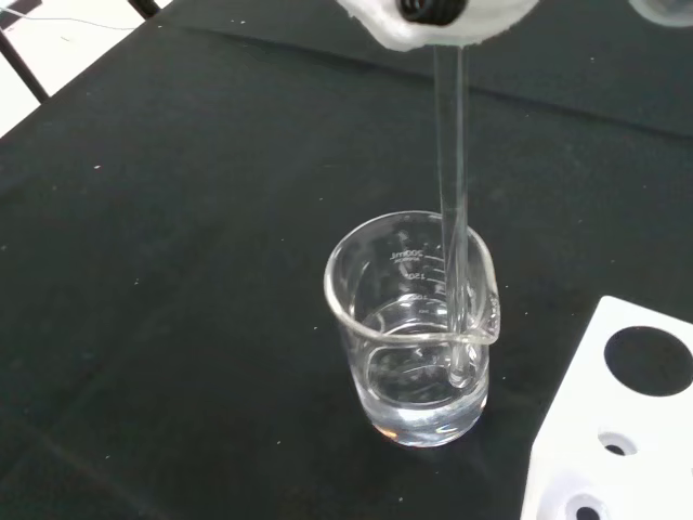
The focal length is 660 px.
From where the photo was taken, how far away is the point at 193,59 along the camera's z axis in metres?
0.562

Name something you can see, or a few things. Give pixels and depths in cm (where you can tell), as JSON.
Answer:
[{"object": "white test tube rack", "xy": [617, 433], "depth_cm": 22.2}, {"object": "thin glass rod", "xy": [453, 194]}, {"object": "clear glass beaker", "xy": [414, 332]}]

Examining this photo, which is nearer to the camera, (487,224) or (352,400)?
(352,400)

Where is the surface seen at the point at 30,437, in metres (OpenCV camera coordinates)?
(-0.169, 0.093, 0.353)

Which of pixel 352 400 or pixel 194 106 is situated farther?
pixel 194 106

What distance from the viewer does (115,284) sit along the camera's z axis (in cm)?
41.4

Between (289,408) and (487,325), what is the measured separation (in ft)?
0.437

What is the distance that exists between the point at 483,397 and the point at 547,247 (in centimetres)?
11.2

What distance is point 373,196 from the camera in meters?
0.429

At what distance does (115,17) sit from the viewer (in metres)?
2.063

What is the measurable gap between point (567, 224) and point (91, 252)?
30.0 cm

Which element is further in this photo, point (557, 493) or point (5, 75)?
point (5, 75)

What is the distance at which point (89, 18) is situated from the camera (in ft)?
6.828

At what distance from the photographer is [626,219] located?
0.386 m

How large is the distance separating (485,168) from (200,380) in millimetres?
221

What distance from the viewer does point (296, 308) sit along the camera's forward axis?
38.1 centimetres

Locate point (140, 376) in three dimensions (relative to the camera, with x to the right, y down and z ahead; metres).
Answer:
(-0.116, 0.064, 0.367)

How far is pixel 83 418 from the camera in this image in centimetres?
35.6
